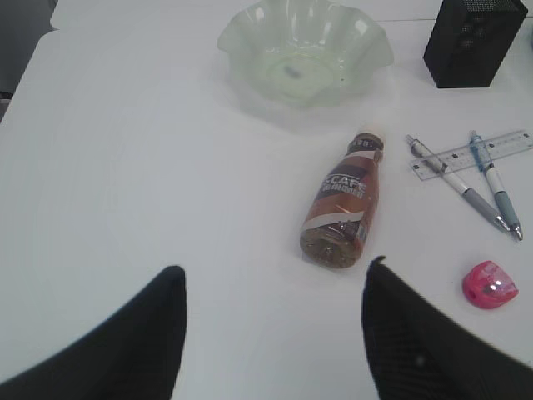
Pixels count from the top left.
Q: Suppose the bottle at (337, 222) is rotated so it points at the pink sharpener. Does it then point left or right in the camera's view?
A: right
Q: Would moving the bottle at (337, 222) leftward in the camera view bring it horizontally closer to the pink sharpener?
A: no
